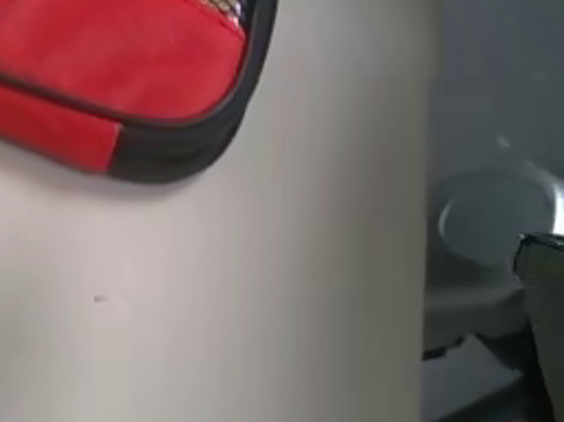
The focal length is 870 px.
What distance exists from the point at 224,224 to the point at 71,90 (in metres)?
0.06

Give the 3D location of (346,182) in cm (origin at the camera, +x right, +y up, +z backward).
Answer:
(1.9, 0.9, -27.2)

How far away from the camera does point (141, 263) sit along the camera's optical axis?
0.746 feet

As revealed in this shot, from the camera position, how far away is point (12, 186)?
22.5cm

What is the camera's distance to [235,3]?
271 millimetres

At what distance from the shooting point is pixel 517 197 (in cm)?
31.9

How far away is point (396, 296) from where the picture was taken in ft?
0.85

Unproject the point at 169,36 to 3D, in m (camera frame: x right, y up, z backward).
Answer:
(-0.034, 0.052, -0.253)

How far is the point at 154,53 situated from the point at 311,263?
0.08 metres

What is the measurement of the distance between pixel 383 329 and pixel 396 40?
0.12 m

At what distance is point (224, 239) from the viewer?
0.789 feet

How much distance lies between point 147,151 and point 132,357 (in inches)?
2.28

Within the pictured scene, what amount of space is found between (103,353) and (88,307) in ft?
0.04

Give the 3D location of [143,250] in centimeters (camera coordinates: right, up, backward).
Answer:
(-3.8, -1.1, -23.0)

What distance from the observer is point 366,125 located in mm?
291

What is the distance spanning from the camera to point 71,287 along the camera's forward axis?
217 mm

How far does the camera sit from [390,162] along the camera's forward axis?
0.944ft

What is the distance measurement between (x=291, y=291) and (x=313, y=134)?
0.194 ft
